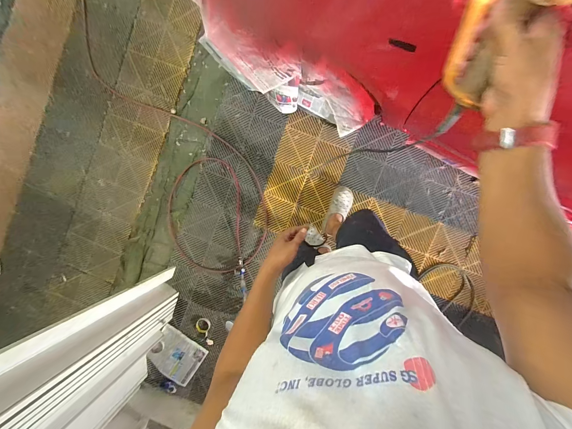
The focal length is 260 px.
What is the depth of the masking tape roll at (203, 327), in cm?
156.4
